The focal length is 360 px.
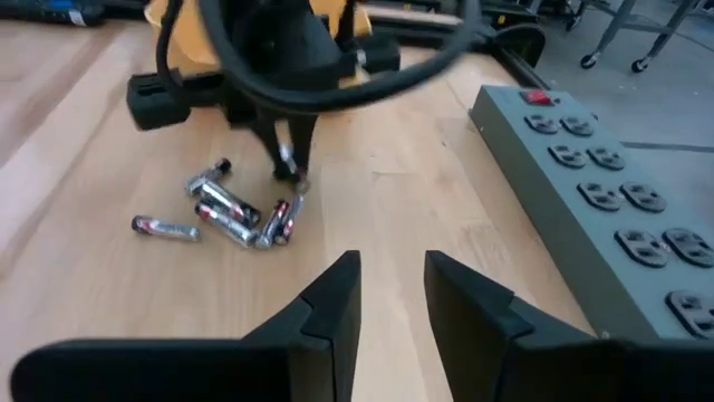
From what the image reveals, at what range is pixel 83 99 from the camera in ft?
1.098

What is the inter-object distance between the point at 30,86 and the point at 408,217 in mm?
372

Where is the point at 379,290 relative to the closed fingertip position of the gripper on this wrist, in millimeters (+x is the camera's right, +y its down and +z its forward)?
(3, 38, 127)

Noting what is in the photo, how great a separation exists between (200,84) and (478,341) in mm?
229

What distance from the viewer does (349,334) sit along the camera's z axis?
0.080 metres

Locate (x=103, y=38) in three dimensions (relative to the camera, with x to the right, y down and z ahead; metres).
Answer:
(-0.307, -0.197, 0.427)

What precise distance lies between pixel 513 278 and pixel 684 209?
0.495 feet

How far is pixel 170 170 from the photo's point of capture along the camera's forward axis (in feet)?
0.939

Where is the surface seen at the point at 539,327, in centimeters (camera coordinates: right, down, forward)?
(3.1, 2.2, 6.2)

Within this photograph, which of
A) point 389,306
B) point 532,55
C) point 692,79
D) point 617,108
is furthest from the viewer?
point 692,79

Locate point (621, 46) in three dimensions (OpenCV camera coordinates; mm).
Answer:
(2626, -1574, 3580)

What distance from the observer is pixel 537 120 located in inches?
13.77

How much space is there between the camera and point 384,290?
236 millimetres

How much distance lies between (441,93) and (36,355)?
46.7 cm

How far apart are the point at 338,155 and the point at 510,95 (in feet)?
0.659

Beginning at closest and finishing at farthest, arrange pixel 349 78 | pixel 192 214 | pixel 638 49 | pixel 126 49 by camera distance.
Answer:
pixel 349 78
pixel 192 214
pixel 126 49
pixel 638 49

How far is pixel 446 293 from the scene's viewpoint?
85mm

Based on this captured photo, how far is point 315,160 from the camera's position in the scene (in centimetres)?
32.2

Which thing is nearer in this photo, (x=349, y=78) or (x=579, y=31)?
(x=349, y=78)

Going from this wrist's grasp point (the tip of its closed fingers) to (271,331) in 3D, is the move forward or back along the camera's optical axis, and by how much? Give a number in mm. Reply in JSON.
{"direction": "back", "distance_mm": 49}

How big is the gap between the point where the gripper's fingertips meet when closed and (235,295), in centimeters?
14.3

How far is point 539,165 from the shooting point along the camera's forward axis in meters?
0.298

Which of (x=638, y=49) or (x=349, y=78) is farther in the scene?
(x=638, y=49)

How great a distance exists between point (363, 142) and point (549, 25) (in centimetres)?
434.5

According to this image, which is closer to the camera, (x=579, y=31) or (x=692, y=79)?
(x=692, y=79)

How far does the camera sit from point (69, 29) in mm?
431

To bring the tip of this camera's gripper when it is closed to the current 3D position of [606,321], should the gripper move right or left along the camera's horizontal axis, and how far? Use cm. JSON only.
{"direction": "right", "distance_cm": 14.6}
